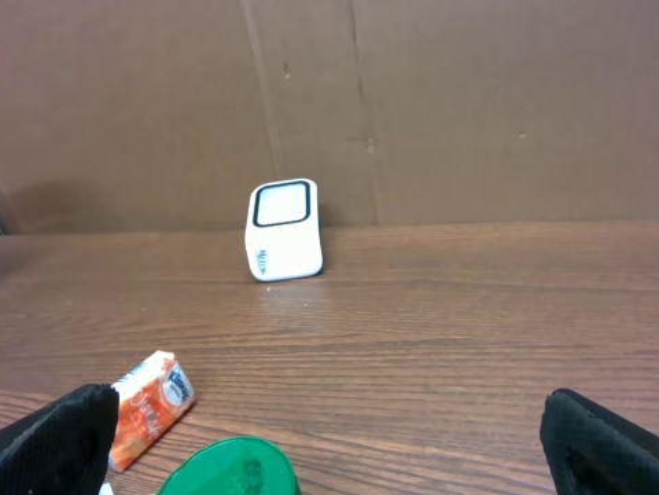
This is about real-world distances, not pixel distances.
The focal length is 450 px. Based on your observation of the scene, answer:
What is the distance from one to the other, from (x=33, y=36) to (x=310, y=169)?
50.1 cm

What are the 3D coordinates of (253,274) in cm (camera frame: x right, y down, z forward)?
(-9.2, 3.2, 54.1)

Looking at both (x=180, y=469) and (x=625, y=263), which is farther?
(x=625, y=263)

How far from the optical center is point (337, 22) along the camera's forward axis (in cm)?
54.5

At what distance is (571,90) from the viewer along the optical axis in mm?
500

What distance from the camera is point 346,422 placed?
330mm

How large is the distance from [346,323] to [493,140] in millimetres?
300

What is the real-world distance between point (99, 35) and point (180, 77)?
0.478 ft

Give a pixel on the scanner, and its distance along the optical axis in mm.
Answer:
[283, 228], 527 mm

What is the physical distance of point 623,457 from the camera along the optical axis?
0.226 feet

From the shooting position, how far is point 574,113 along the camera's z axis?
1.672ft

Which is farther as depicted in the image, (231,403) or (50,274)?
(50,274)

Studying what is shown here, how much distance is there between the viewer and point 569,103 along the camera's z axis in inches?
19.95

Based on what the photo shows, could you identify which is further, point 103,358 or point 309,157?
point 309,157

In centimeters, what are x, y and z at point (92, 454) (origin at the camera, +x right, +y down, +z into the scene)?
(-4.7, 4.1, 8.7)

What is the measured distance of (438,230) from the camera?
0.606 m

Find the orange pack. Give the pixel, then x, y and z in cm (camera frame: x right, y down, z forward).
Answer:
[144,407], at (-13.7, 11.8, 32.9)

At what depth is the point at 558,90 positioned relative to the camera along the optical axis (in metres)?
0.504

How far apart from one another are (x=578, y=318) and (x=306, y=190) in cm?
33.8
